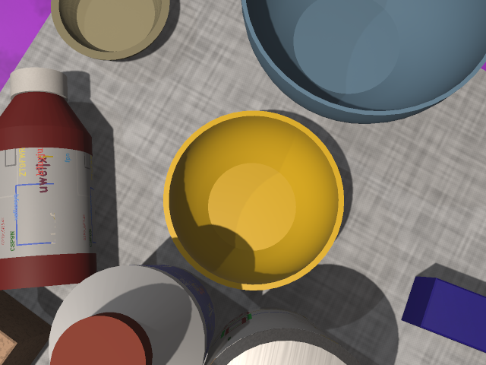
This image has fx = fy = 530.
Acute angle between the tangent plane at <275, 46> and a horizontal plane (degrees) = 51
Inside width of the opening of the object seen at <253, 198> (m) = 0.09
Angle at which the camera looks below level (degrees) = 81
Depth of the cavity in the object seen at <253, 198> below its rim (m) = 0.04
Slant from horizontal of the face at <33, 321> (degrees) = 90
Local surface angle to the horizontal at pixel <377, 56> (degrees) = 0
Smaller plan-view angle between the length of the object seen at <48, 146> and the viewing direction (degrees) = 6
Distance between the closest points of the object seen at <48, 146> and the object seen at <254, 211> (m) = 0.04
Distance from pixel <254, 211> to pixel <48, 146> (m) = 0.12
